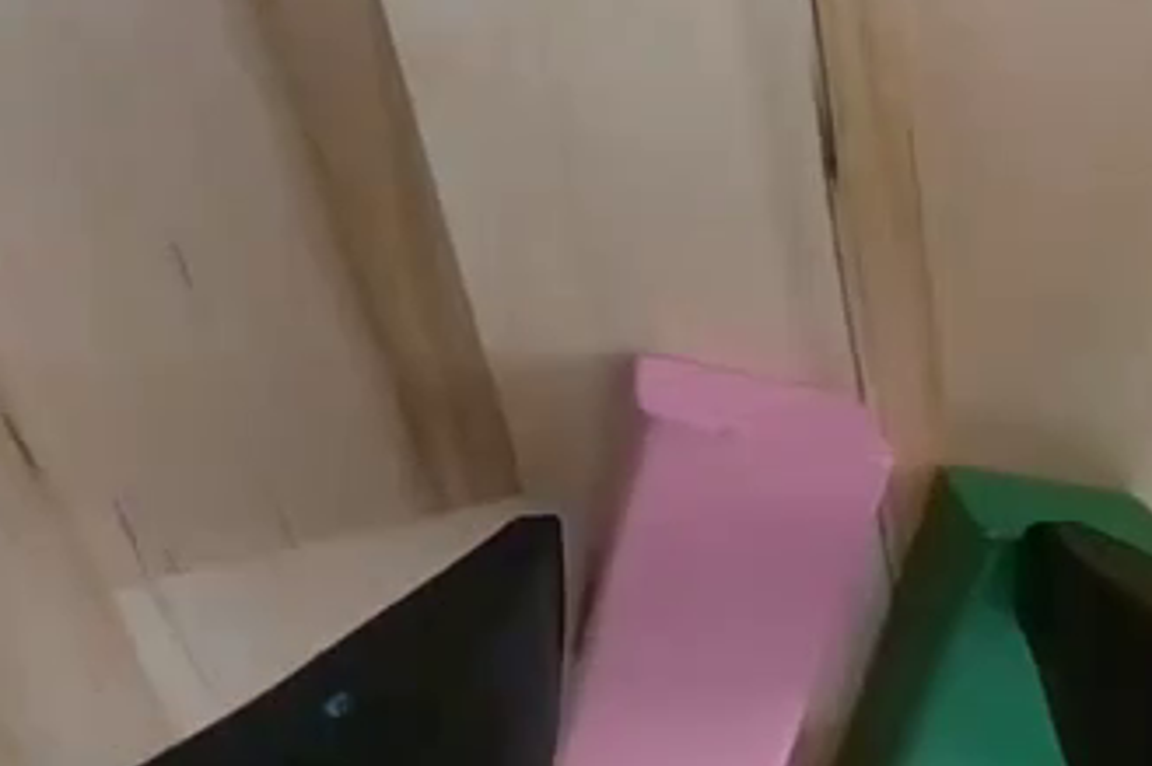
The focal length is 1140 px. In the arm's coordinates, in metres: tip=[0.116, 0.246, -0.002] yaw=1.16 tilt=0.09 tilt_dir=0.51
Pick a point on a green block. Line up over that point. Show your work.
Green block: at (961, 718)
Where the gripper would land: (832, 561)
Offset right in the picture ≈ 0.013 m
Offset up in the picture ≈ -0.018 m
Picture right, in the arm's axes = (cos(yaw), sin(yaw)) = (cos(1.16), sin(1.16)) = (0.399, 0.917)
Picture up, in the arm's axes = (-sin(yaw), cos(yaw)) = (-0.917, 0.399)
Move = offset right × picture right + offset up × picture up = 0.013 × (0.399, 0.917) + (-0.018) × (-0.917, 0.399) = (0.022, 0.005) m
Target = tip + move = (0.116, 0.246) + (0.022, 0.005) = (0.138, 0.251) m
Distance to move = √(0.022² + 0.005²) = 0.023 m
Lined up to begin with (within 0.02 m)? 0.023 ≥ 0.02, so no
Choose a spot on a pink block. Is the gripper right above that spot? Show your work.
Pink block: at (705, 655)
Where the gripper would land: (832, 561)
Offset right in the picture ≈ -0.012 m
Offset up in the picture ≈ -0.007 m
Picture right, in the arm's axes = (cos(yaw), sin(yaw)) = (cos(1.16), sin(1.16)) = (0.399, 0.917)
Picture up, in the arm's axes = (-sin(yaw), cos(yaw)) = (-0.917, 0.399)
Move = offset right × picture right + offset up × picture up = -0.012 × (0.399, 0.917) + (-0.007) × (-0.917, 0.399) = (0.002, -0.014) m
Target = tip + move = (0.116, 0.246) + (0.002, -0.014) = (0.118, 0.232) m
Distance to move = √(0.002² + (-0.014)²) = 0.014 m
Lined up (within 0.02 m)? 0.014 < 0.02, so yes
